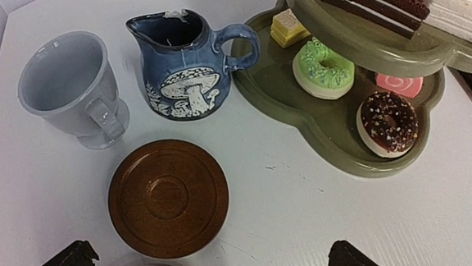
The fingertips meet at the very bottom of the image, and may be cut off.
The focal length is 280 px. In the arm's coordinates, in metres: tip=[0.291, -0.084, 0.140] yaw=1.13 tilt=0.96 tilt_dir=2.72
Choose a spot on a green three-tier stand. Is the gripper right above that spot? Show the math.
Green three-tier stand: pixel (343, 148)
Going straight down, the gripper lands at: (219, 262)
Gap right in the picture ≈ 0.120 m
Gap up in the picture ≈ 0.097 m
Picture right, in the arm's axes = (cos(yaw), sin(yaw)) = (cos(1.13), sin(1.13)) = (0.427, 0.904)
Picture up, in the arm's axes = (-sin(yaw), cos(yaw)) = (-0.904, 0.427)
Move = gap right * picture right + gap up * picture up = 0.120 * (0.427, 0.904) + 0.097 * (-0.904, 0.427) = (-0.036, 0.150) m
New position = tip + move = (0.291, -0.084) + (-0.036, 0.150) = (0.255, 0.066) m
Distance to move = sqrt((-0.036)^2 + 0.150^2) = 0.154 m
Lined up (within 0.02 m)? 0.154 >= 0.02, so no
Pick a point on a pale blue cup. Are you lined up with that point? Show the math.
Pale blue cup: pixel (73, 84)
Going straight down, the gripper lands at: (219, 262)
Gap right in the picture ≈ -0.138 m
Gap up in the picture ≈ 0.147 m
Picture right, in the arm's axes = (cos(yaw), sin(yaw)) = (cos(1.13), sin(1.13)) = (0.427, 0.904)
Picture up, in the arm's axes = (-sin(yaw), cos(yaw)) = (-0.904, 0.427)
Move = gap right * picture right + gap up * picture up = -0.138 * (0.427, 0.904) + 0.147 * (-0.904, 0.427) = (-0.192, -0.062) m
New position = tip + move = (0.291, -0.084) + (-0.192, -0.062) = (0.099, -0.146) m
Distance to move = sqrt((-0.192)^2 + (-0.062)^2) = 0.202 m
Lined up (within 0.02 m)? 0.202 >= 0.02, so no
